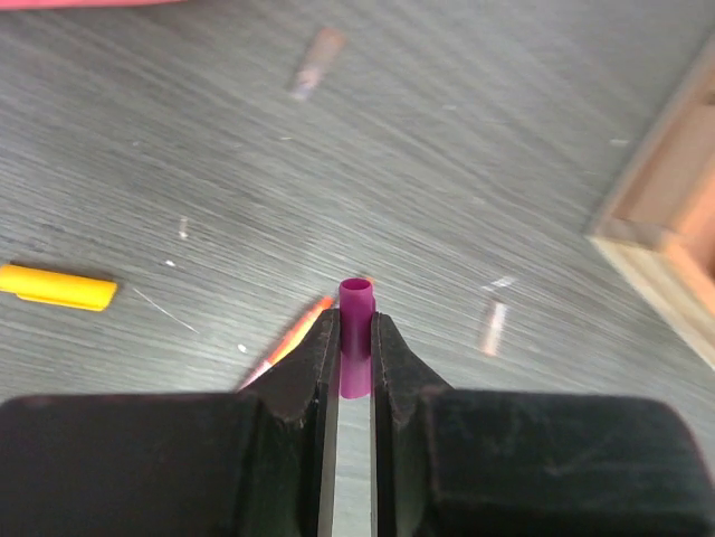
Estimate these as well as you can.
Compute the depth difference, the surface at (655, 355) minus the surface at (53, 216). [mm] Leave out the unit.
171
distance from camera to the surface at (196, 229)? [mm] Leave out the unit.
202
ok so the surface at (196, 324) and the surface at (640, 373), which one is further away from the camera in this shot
surface at (640, 373)
